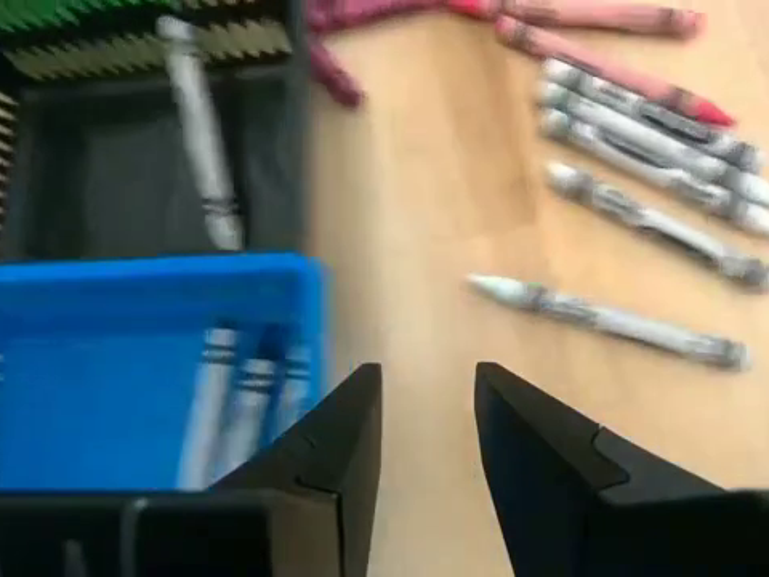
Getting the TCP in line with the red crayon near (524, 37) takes 4.2 centimeters to the right and 7.7 centimeters up.
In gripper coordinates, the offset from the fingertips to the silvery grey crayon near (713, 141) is 10.3 centimeters to the right, 4.1 centimeters up and 8.9 centimeters forward.
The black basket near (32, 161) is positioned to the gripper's left.
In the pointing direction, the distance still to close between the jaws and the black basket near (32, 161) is 12.5 centimeters.
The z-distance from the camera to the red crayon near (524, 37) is 19.7 centimeters.
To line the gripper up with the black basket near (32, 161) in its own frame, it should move 15.9 centimeters to the left and 3.1 centimeters up.
